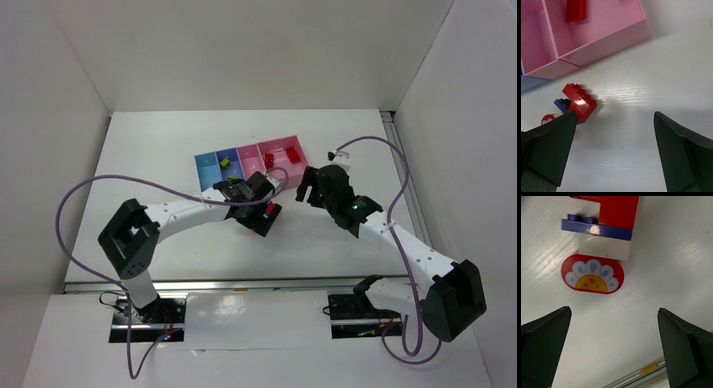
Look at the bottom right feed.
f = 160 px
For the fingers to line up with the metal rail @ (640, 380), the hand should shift 45 mm to the right.
